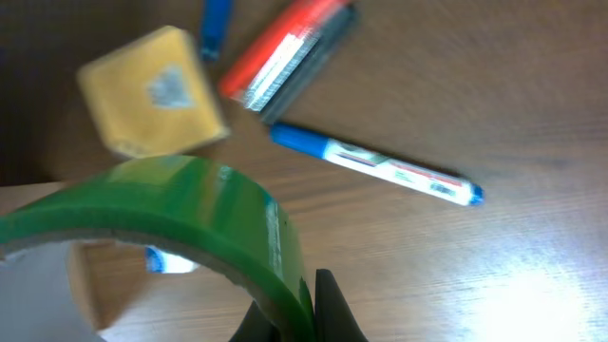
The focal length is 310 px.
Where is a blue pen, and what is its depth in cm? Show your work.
Position in the image: (450, 188)
Opposite edges: (271, 131), (483, 198)
Size in the image = sqrt((483 - 271)**2 + (198 - 131)**2) = 222 px
Actual size ~ 14.0 cm
Distance from the camera = focal length * actual size / size in the image = 310 * 14.0 / 222 = 19.5 cm
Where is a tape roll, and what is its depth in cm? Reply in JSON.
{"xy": [176, 203], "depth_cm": 6.3}
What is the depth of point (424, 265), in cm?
21.2
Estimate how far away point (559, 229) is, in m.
0.196
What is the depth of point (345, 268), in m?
0.221
